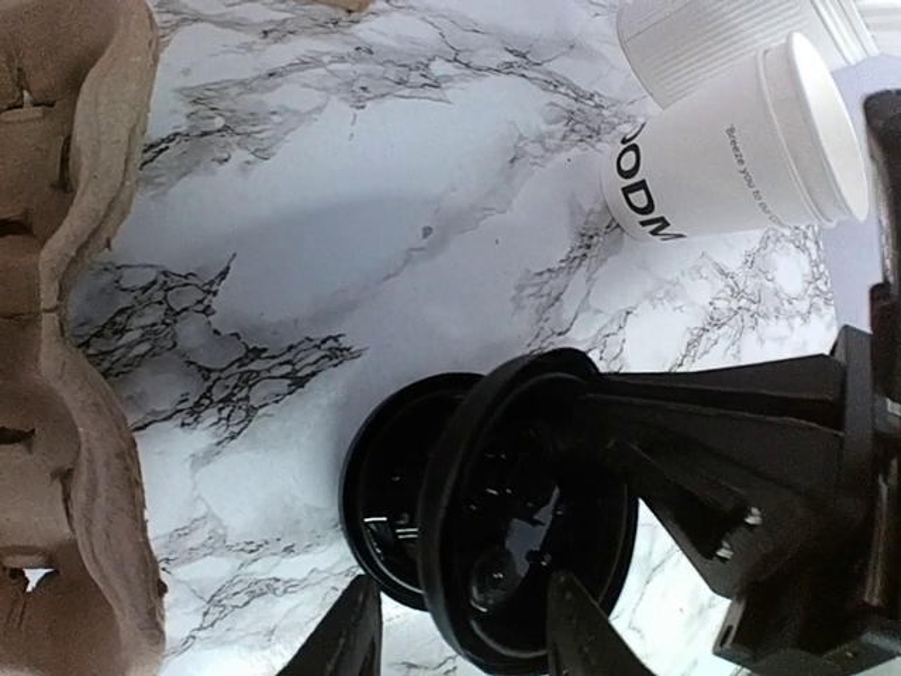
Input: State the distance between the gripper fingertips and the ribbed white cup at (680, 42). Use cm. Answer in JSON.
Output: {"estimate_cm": 31.6}
